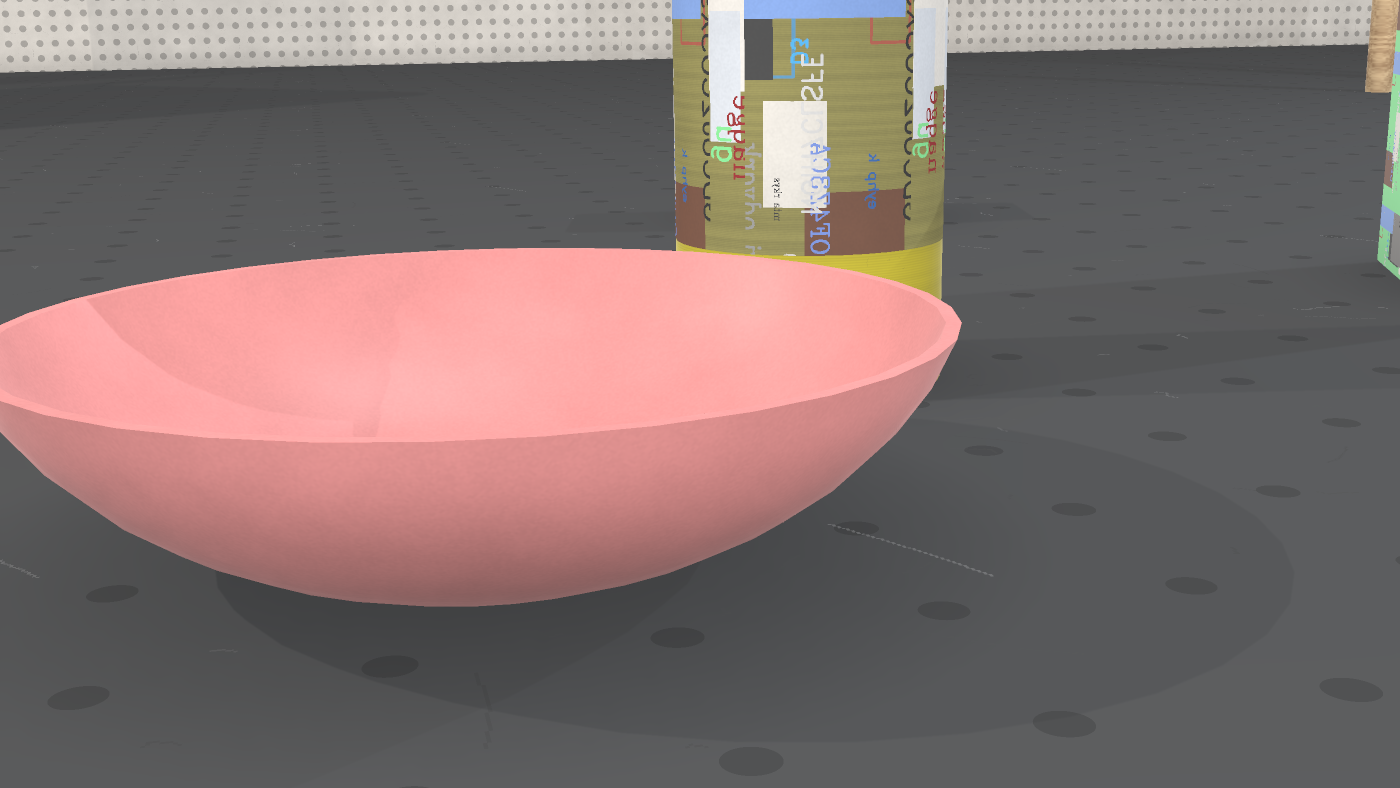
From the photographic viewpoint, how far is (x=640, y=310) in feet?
1.332

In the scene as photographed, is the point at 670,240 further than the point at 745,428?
Yes

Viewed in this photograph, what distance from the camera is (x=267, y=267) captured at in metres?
0.394

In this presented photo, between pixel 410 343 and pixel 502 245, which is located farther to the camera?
pixel 502 245

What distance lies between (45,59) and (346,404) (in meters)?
2.807

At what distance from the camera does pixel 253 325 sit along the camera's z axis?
15.22 inches

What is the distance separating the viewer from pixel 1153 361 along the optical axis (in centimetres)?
48.6

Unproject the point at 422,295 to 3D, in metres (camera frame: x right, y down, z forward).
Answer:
(-0.069, -0.025, 0.409)

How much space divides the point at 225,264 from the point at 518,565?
1.557 feet

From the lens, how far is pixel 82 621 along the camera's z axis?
0.953 ft

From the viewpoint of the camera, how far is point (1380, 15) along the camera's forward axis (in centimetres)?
177.9

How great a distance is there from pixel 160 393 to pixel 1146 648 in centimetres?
21.4

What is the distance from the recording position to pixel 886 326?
13.89 inches

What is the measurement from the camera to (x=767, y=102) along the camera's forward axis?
1.393 ft

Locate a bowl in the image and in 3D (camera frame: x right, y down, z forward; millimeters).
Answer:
(468, 378), at (-57, -4, 400)

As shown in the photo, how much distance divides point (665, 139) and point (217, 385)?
95.2 cm

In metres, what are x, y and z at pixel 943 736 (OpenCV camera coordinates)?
(0.036, 0.050, 0.241)

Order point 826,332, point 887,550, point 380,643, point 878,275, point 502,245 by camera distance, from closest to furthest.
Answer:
point 380,643, point 887,550, point 826,332, point 878,275, point 502,245
